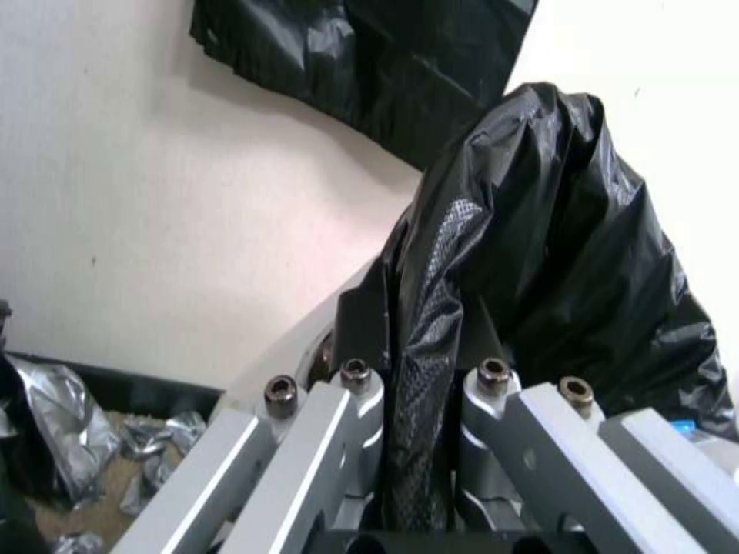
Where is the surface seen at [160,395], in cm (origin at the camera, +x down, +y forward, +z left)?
(11.9, 51.3, 29.1)

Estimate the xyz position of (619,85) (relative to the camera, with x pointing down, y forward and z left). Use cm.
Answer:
(-21.0, 54.2, -35.7)

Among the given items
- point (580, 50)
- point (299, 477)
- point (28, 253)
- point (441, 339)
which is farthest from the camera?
point (580, 50)

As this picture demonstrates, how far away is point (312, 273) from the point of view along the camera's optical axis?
1.689 feet

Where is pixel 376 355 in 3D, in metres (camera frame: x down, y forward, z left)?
(0.015, 0.100, -0.001)

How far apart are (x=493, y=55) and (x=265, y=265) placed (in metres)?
0.33

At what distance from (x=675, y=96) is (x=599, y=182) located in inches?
23.97

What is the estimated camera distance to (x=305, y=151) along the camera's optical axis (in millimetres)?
450

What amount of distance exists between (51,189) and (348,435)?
46.1 cm

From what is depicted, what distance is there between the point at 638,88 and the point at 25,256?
80.9 cm

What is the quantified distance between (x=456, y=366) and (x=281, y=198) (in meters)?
0.40

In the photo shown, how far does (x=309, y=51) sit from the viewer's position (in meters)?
0.38

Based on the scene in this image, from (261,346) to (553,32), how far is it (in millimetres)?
502

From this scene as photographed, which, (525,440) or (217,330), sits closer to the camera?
(525,440)

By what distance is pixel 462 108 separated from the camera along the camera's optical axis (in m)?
0.43

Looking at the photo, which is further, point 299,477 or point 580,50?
point 580,50

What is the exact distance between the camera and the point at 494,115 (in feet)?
0.43

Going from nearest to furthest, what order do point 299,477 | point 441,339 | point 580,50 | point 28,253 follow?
point 299,477, point 441,339, point 28,253, point 580,50

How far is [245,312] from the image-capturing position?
50.9 centimetres

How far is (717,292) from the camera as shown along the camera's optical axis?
0.81m

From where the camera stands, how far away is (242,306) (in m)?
0.51

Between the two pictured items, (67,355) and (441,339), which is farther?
(67,355)

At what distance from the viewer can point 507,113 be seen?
13.0 centimetres
